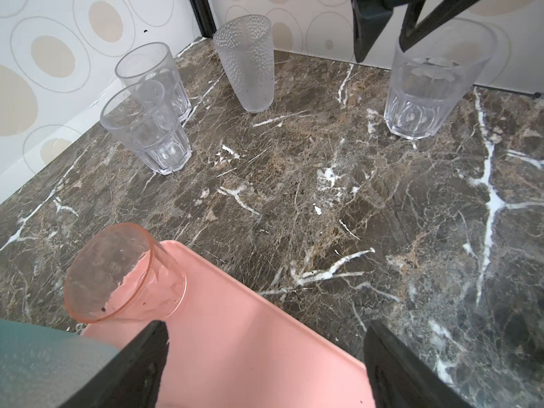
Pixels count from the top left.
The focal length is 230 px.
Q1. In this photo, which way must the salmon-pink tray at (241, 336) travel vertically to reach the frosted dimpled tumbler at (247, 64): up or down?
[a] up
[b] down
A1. [a]

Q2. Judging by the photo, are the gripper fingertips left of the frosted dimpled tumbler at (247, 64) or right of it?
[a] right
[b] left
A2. [a]

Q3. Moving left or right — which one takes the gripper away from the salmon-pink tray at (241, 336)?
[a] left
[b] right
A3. [b]

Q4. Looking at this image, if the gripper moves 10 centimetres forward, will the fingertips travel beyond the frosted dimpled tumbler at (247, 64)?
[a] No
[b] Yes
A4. [a]

